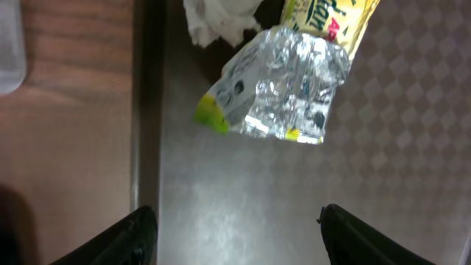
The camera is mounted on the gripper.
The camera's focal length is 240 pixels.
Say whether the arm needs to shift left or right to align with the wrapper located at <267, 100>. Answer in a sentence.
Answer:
Horizontally, the wrapper located at <267, 100> is offset from the gripper to the right.
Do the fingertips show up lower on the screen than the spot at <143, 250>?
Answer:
No.
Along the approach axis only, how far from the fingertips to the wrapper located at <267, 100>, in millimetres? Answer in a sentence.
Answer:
For the fingertips to be even with the wrapper located at <267, 100>, the arm must advance 44 mm.
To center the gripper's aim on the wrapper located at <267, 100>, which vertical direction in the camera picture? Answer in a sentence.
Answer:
In the wrist camera frame, the gripper points at the wrapper located at <267, 100> by going up.
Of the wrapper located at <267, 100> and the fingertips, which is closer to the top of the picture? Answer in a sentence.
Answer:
The wrapper located at <267, 100> is nearer the top of the picture than the fingertips.
